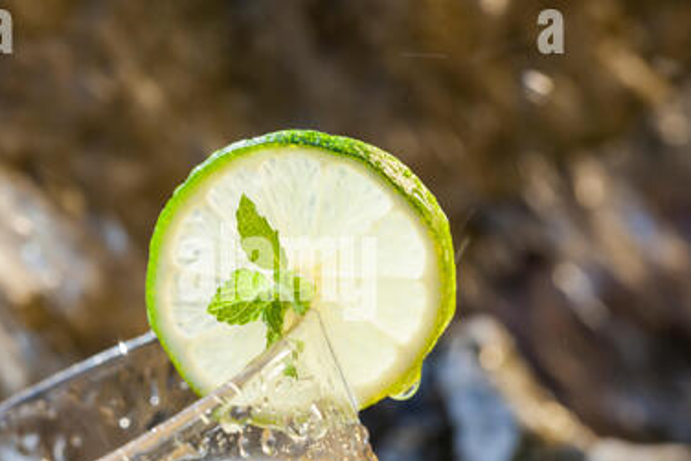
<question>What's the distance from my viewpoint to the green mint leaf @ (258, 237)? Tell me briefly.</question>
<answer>It's roughly 0.25 meters from the lens.</answer>
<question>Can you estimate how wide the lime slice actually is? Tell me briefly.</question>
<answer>Something like 0.05 meters.</answer>
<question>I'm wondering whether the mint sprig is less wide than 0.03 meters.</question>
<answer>yes</answer>
